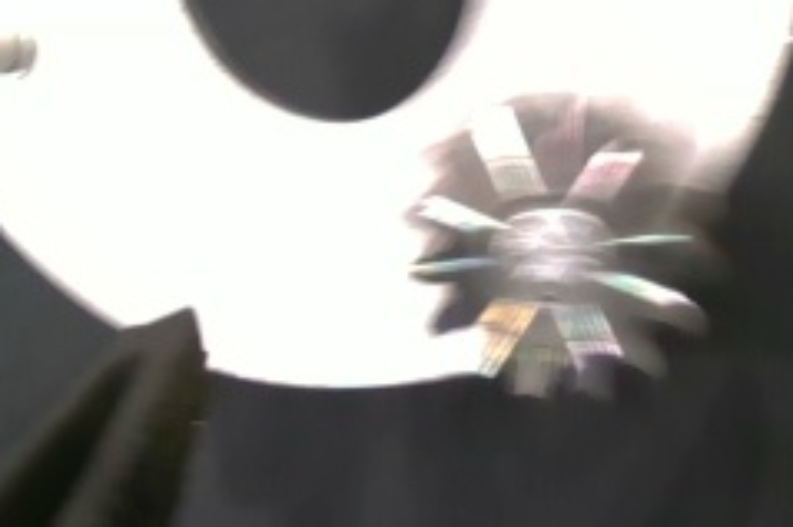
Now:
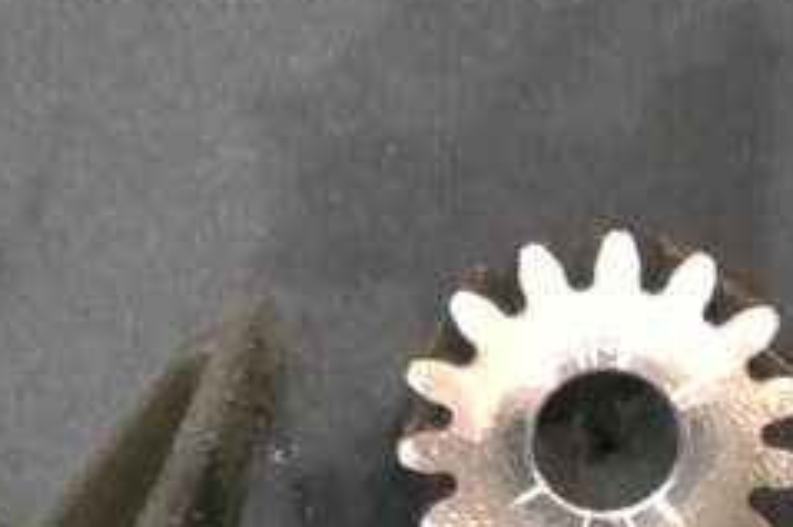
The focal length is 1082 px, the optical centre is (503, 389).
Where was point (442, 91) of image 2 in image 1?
out of view
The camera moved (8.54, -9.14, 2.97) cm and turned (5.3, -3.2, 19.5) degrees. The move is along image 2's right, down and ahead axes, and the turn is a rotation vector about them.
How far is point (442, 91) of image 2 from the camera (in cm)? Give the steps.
In image 1: out of view, so can't triangulate
Depth by eye ≈ 12.6 cm
